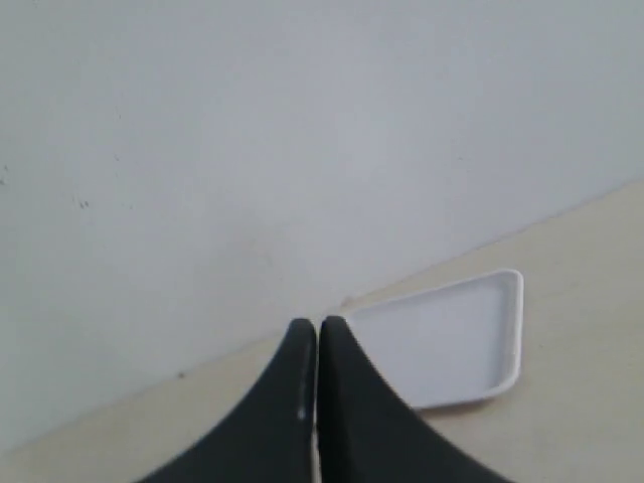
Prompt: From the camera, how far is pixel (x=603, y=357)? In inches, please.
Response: Somewhere near 15.9 inches.

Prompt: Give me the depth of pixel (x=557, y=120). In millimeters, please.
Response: I'd estimate 588 millimeters.

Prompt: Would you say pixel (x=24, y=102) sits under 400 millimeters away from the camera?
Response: no

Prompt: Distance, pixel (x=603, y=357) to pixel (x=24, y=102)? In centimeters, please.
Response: Around 73.6 centimeters.

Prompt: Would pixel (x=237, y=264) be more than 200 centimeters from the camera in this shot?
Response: no

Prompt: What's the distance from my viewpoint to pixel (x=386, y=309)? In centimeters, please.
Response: It's roughly 65.1 centimeters from the lens.

